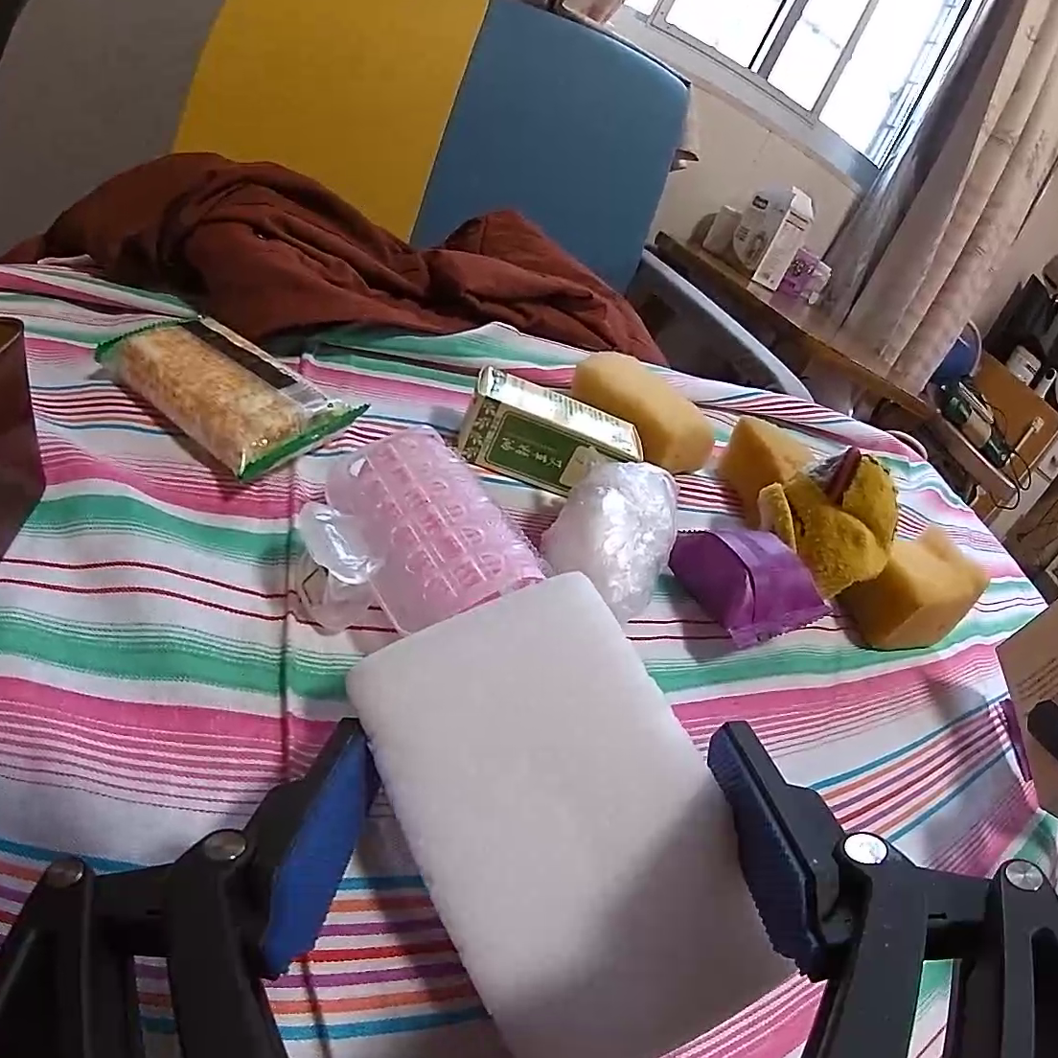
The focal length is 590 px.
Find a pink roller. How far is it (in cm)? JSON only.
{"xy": [441, 524], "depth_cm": 15.1}
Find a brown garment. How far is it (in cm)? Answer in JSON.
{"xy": [316, 256], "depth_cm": 24.8}
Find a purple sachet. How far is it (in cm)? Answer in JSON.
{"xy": [747, 582], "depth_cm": 20.2}
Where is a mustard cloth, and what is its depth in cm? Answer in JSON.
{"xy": [843, 515], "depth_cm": 23.6}
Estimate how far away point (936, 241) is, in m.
1.050
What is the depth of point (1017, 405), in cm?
150.7
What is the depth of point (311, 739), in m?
0.122
